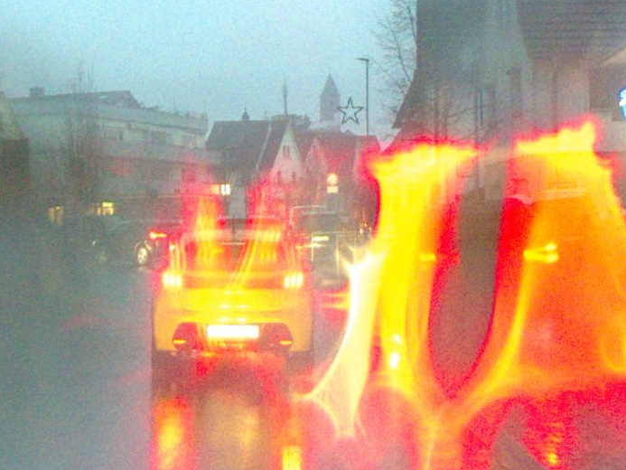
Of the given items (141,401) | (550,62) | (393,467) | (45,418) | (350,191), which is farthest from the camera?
(350,191)

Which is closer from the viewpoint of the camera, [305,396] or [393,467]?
[393,467]

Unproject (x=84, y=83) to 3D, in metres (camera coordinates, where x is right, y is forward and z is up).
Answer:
(-9.95, 63.08, 6.30)

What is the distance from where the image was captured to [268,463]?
1451cm

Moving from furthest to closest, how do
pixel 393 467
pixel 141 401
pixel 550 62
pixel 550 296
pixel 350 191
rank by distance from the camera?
pixel 350 191 → pixel 550 62 → pixel 550 296 → pixel 141 401 → pixel 393 467

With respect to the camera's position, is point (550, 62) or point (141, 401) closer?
point (141, 401)

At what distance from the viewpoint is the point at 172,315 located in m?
14.6

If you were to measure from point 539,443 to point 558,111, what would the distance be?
84.8ft

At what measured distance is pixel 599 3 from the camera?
119 ft

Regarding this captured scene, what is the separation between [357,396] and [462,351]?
14.5 feet

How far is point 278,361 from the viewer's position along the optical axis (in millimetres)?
14538

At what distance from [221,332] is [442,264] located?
376 cm

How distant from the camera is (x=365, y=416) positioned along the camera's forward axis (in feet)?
38.1

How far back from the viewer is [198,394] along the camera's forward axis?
1447 centimetres

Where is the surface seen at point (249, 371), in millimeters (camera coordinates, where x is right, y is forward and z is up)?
(-627, 14499, -1300)

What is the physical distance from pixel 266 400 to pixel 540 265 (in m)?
4.26

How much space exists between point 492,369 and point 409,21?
8934mm

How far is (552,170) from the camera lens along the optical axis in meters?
35.3

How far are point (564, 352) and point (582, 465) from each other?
23.8ft

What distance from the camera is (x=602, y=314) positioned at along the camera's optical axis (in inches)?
729

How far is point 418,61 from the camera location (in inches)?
890

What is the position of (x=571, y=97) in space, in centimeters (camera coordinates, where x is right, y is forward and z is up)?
(617, 3525, 314)

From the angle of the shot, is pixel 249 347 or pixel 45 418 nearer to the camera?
pixel 45 418
